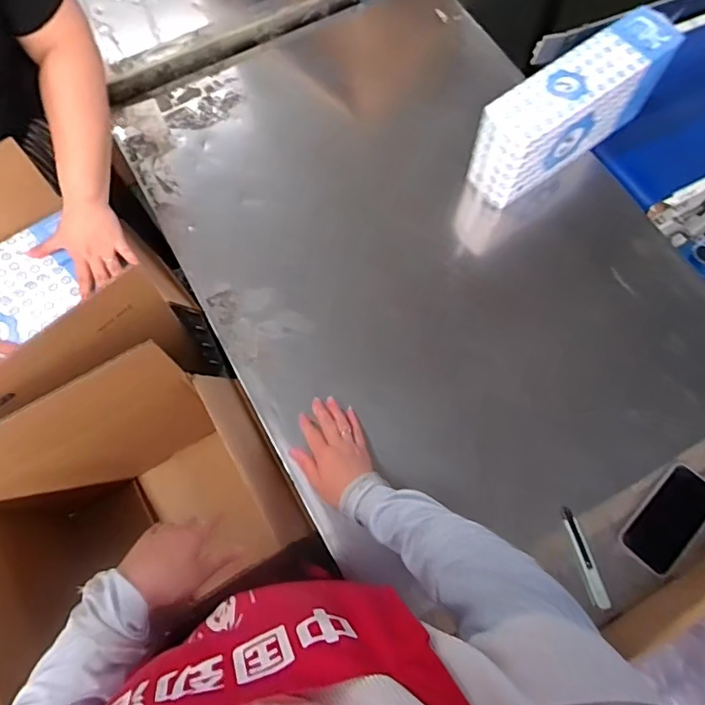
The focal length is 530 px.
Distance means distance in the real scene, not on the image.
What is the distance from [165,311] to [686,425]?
0.79 meters

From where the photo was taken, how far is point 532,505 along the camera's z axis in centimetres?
76.9

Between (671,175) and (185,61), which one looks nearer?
(671,175)

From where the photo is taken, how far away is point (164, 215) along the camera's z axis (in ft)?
2.96

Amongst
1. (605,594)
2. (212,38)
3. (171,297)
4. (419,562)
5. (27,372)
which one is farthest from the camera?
(212,38)

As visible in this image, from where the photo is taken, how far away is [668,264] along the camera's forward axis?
84.9 cm

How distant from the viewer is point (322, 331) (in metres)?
0.84

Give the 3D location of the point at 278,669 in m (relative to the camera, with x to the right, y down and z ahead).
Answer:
(-0.046, 0.196, 0.327)

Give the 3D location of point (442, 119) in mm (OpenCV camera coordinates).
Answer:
(197, -512, 1161)

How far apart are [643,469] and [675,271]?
31.9 cm

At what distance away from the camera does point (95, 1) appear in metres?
1.03

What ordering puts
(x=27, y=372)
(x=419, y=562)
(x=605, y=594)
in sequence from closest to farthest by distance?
(x=419, y=562)
(x=27, y=372)
(x=605, y=594)

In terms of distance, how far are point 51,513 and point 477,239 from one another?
913 millimetres

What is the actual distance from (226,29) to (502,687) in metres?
1.09

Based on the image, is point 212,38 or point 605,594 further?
point 212,38

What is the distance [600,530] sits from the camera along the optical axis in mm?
765

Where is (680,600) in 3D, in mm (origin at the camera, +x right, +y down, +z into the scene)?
(468, 355, 756)

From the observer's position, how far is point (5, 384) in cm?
63.5

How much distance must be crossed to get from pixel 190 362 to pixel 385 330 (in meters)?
0.35

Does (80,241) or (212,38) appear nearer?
(80,241)

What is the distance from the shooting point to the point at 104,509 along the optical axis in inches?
40.57

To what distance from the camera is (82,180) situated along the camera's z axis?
2.513ft

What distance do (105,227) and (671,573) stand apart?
38.13 inches
